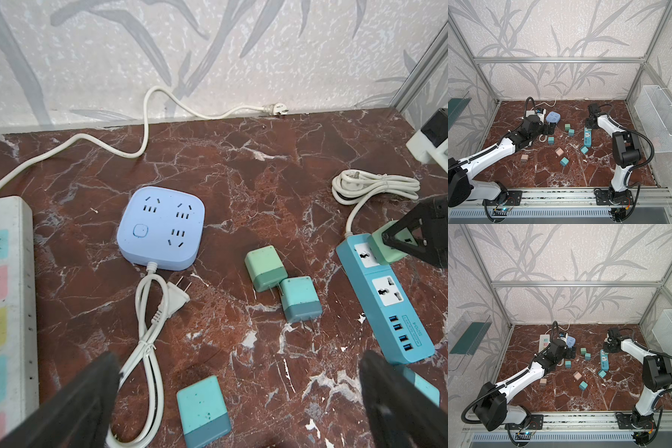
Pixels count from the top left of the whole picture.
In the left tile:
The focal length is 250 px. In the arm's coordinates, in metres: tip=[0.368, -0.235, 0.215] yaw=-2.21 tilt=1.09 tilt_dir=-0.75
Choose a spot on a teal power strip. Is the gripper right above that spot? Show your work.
Teal power strip: at (386, 298)
Going straight down, the gripper lands at: (198, 395)
Error right in the picture: about 0.233 m
Error up in the picture: about 0.099 m
Picture right, in the arm's axes = (cos(yaw), sin(yaw)) = (cos(-2.21), sin(-2.21)) = (-0.597, -0.803)
Picture up, in the arm's axes = (-sin(yaw), cos(yaw)) = (0.803, -0.597)
Move = error right * picture right + error up * picture up = 0.233 * (-0.597, -0.803) + 0.099 * (0.803, -0.597) = (-0.060, -0.246) m
Target = tip + move = (0.368, -0.235) + (-0.060, -0.246) = (0.308, -0.481) m
Length of the move = sqrt((-0.060)^2 + (-0.246)^2) = 0.253 m
Lined up (within 0.02 m)? 0.253 >= 0.02, so no
